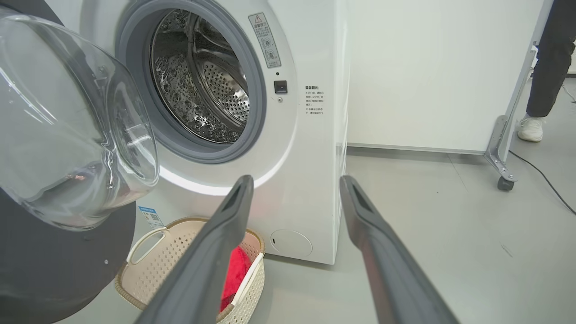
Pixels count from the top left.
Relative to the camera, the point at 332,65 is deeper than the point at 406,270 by 261 mm.
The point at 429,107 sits 879 mm from the camera.
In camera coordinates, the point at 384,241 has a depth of 73 mm.
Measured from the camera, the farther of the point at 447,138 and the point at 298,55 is the point at 447,138.
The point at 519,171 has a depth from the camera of 878 mm.
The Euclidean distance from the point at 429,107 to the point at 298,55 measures 791 mm.
